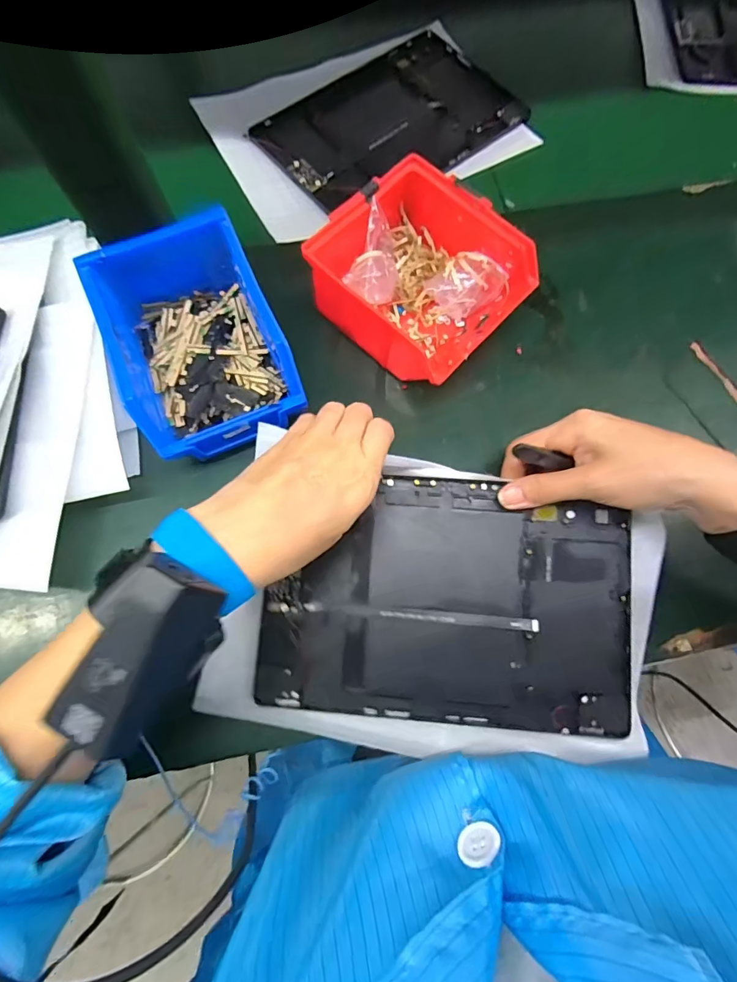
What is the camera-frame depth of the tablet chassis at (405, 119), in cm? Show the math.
Edge pixels: (291, 181), (486, 72)
True size across the view ≈ 21.8 cm
Size in pixels = √((486 - 291)² + (181 - 72)²) = 223 px
Focal length ≈ 450 px
Distance from the camera = focal length · true size / size in pixels = 450 · 21.8 / 223 = 44.0 cm
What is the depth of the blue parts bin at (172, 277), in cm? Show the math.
Edge pixels: (151, 232), (231, 450)
True size across the view ≈ 16.6 cm
Size in pixels = √((231 - 151)² + (450 - 232)²) = 232 px
Distance from the camera = focal length · true size / size in pixels = 450 · 16.6 / 232 = 32.2 cm
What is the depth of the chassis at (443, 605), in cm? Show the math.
Edge pixels: (263, 595), (632, 628)
True size across the view ≈ 24.5 cm
Size in pixels = √((632 - 263)² + (628 - 595)²) = 370 px
Distance from the camera = focal length · true size / size in pixels = 450 · 24.5 / 370 = 29.8 cm
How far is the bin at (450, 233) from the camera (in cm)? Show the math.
Edge pixels: (485, 198), (349, 338)
True size across the view ≈ 14.9 cm
Size in pixels = √((485 - 349)² + (338 - 198)²) = 195 px
Distance from the camera = focal length · true size / size in pixels = 450 · 14.9 / 195 = 34.4 cm
